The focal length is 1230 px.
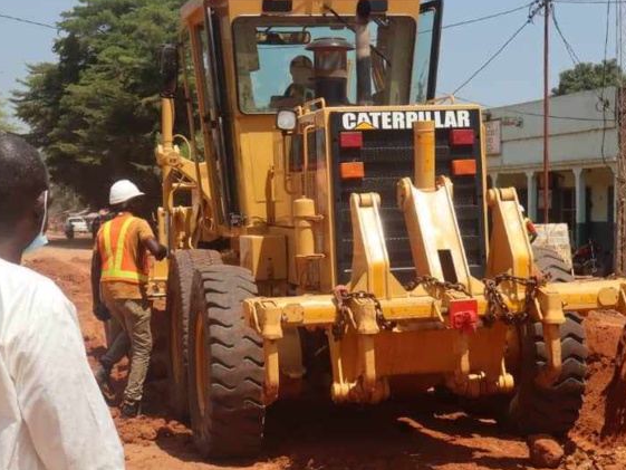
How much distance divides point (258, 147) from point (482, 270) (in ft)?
7.43

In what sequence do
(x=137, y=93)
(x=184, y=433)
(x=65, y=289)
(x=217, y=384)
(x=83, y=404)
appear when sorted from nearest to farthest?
1. (x=83, y=404)
2. (x=217, y=384)
3. (x=184, y=433)
4. (x=65, y=289)
5. (x=137, y=93)

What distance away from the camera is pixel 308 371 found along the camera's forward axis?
27.4ft

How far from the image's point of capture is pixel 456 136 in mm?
8185

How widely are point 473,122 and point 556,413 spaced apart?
2036 millimetres

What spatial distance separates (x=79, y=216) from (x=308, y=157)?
68678mm

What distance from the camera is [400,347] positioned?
7468 millimetres

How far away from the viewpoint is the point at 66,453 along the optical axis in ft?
8.62

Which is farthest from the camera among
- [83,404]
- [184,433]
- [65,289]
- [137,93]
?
[137,93]

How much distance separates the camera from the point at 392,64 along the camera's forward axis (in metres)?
9.69

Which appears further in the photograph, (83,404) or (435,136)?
(435,136)

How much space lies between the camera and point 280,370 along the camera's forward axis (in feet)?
25.9

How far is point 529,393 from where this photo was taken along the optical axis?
8328 mm

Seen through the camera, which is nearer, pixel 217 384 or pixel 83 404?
pixel 83 404

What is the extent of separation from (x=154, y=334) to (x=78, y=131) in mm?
33848

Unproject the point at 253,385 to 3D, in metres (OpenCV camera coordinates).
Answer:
(-0.38, 0.96, 7.83)

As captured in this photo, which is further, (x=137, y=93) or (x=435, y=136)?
(x=137, y=93)

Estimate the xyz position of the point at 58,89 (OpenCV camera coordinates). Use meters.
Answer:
(-9.95, -5.67, 48.00)

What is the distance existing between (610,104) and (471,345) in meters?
28.7

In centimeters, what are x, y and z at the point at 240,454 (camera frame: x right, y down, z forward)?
(-48, 147, 815)

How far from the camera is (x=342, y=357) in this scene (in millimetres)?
7435

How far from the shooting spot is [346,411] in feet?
32.0

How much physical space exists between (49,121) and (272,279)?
40.5 metres
